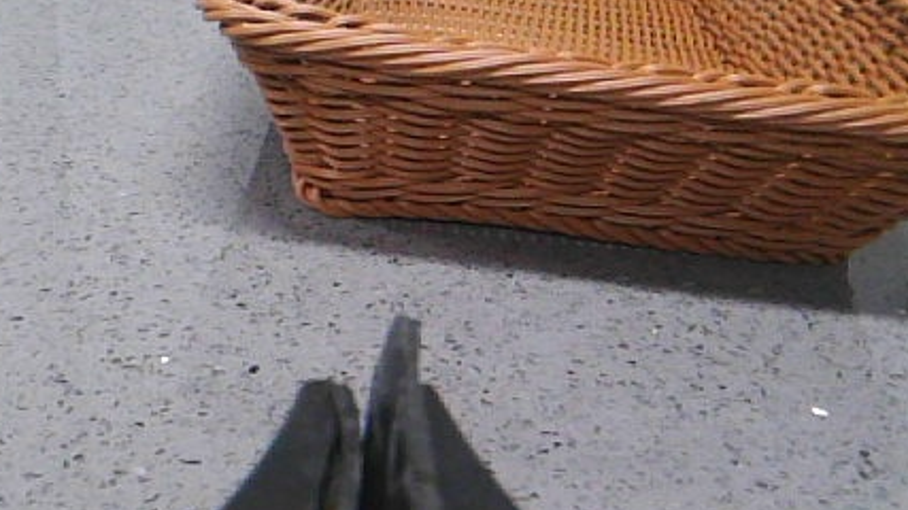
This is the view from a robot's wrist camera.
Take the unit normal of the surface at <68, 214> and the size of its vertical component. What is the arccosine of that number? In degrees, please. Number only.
0
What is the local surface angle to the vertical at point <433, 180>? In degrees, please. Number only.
25
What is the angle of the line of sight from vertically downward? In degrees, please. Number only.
61
